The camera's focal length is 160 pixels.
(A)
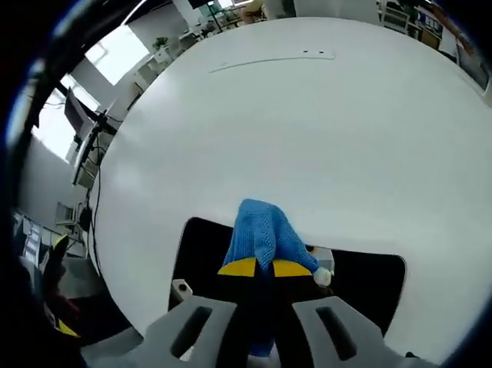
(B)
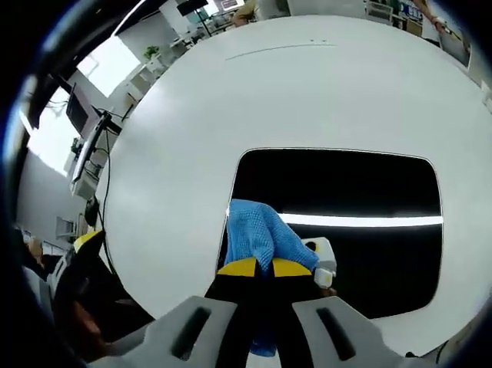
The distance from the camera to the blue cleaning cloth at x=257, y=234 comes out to 4.3 inches.
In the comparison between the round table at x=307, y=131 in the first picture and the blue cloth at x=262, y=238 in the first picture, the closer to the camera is the blue cloth.
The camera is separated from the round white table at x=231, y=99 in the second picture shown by 9.2 inches.
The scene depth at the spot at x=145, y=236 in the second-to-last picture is 7.3 inches.
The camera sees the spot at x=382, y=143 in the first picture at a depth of 5.3 inches.
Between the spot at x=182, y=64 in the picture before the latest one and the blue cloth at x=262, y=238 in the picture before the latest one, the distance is 26.8 inches.
